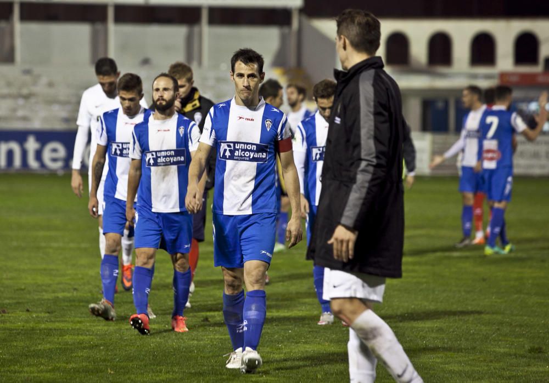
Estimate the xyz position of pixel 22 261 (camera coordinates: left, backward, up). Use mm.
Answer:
(2980, -24170, -825)

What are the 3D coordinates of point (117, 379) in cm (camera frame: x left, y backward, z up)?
(93, -1208, -112)

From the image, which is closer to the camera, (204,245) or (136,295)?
(136,295)

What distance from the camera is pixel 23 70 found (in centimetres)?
7853

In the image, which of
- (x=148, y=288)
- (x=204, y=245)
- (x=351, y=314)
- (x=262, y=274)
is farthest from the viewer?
(x=204, y=245)

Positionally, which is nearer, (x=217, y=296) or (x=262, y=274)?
(x=262, y=274)

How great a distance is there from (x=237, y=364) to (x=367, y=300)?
121 inches

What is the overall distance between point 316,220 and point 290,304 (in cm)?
878

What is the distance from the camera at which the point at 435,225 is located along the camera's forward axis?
116 ft

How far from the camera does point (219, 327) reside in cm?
1584

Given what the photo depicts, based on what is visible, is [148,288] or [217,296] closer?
[148,288]

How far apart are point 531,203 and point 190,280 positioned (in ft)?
103

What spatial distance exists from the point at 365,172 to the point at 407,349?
198 inches

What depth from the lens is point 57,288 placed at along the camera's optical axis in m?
20.0

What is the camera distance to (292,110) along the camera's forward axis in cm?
2843

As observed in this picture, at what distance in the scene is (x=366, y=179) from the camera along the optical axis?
30.5 feet

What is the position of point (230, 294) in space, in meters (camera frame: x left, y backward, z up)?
(0.27, -12.85, -0.65)

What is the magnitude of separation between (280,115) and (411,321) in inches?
170

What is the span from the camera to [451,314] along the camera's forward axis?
688 inches

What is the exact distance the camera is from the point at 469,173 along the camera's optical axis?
97.6 ft

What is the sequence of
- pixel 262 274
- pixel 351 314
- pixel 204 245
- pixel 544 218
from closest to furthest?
1. pixel 351 314
2. pixel 262 274
3. pixel 204 245
4. pixel 544 218

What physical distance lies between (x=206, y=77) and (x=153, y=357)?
6655 centimetres

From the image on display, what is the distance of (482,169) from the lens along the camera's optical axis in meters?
28.3
